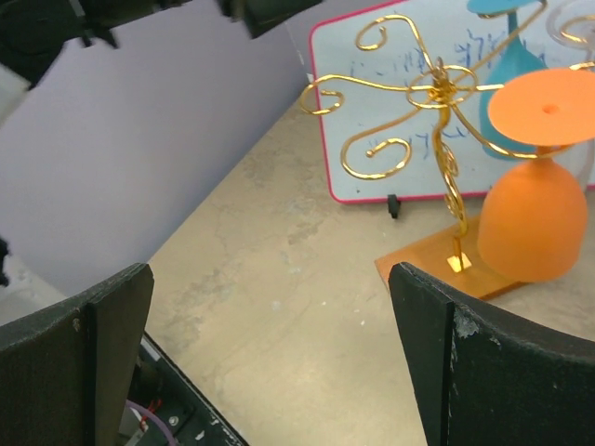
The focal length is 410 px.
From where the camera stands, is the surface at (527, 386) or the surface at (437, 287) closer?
the surface at (527, 386)
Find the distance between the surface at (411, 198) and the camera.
26 inches
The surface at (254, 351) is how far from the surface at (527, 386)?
23 inches
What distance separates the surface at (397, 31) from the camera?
24 inches
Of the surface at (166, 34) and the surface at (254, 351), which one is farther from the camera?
the surface at (166, 34)
